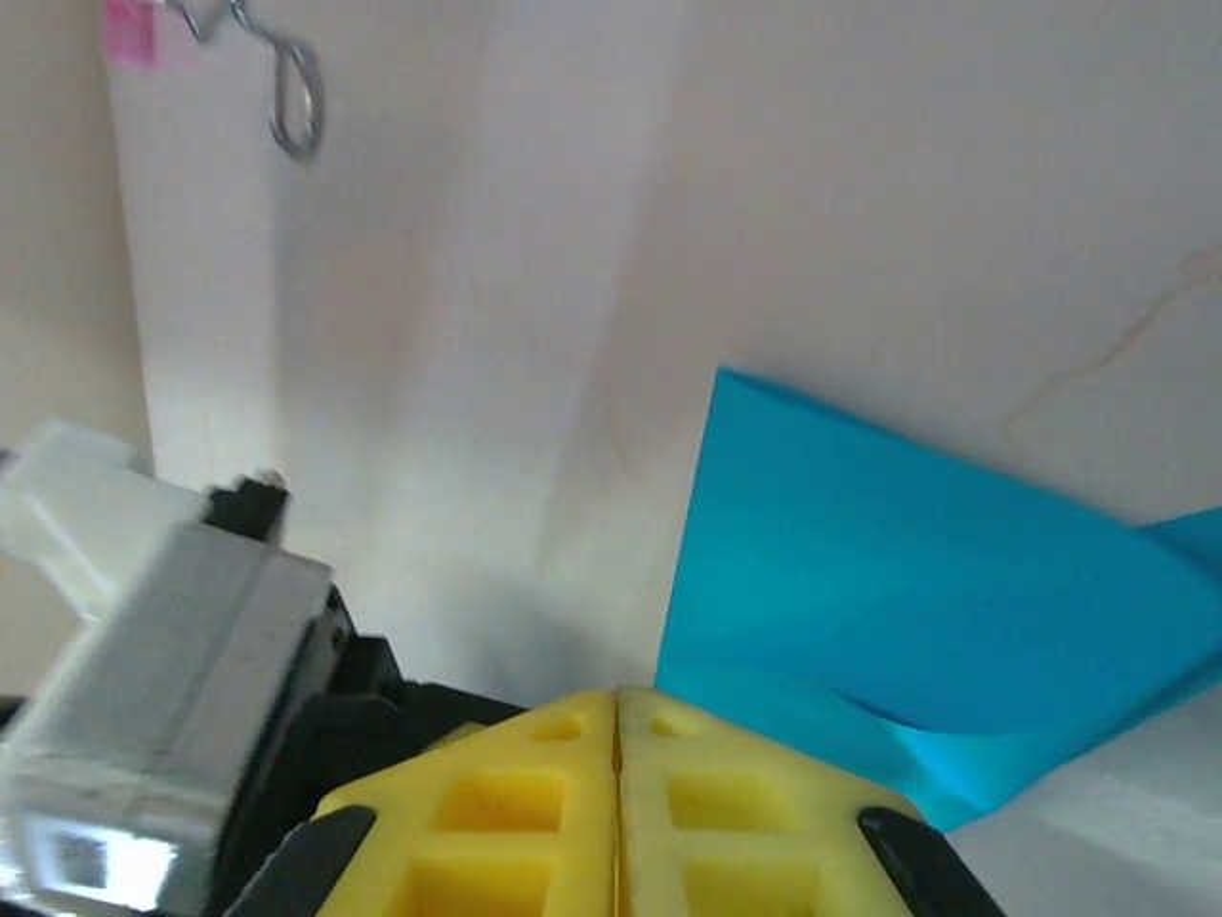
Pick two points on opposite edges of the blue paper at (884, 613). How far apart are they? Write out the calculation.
Actual size ≈ 8.2 cm
Edge pixels: (681, 554), (1176, 698)
Apparent size = √((1176 − 681)² + (698 − 554)²) = 516 px
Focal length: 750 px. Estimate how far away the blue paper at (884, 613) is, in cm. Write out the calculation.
Distance from the camera = focal length × actual size / apparent size = 750 × 8.2 / 516 = 11.9 cm
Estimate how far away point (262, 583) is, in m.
0.105
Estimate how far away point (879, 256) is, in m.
0.114
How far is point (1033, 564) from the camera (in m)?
0.100
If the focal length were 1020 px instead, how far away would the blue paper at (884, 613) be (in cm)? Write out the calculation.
Distance from the camera = focal length × actual size / apparent size = 1020 × 8.2 / 516 = 16.2 cm
